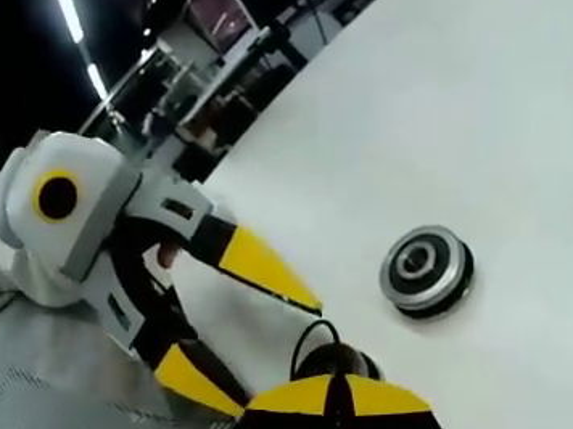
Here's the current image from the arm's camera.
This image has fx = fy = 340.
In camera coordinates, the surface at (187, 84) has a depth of 157.3 inches.
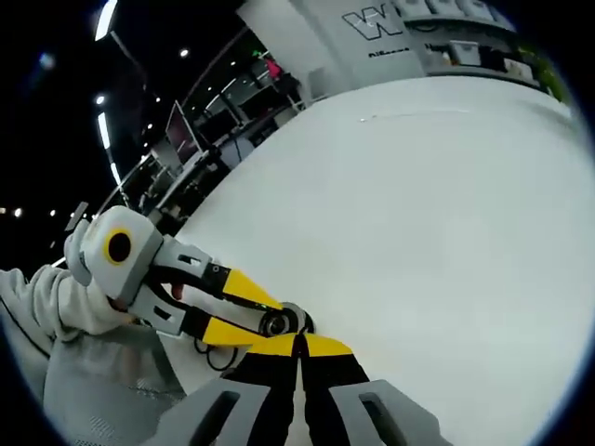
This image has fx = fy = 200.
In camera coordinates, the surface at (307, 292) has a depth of 6.5 inches.
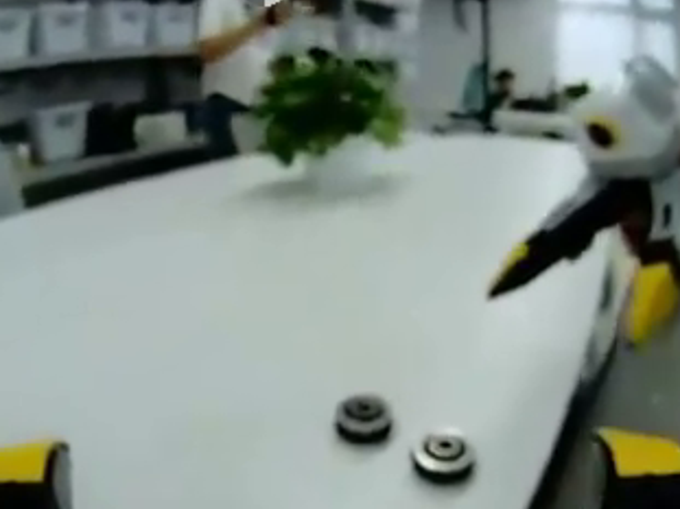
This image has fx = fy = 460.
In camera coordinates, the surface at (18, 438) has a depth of 11.6 inches.
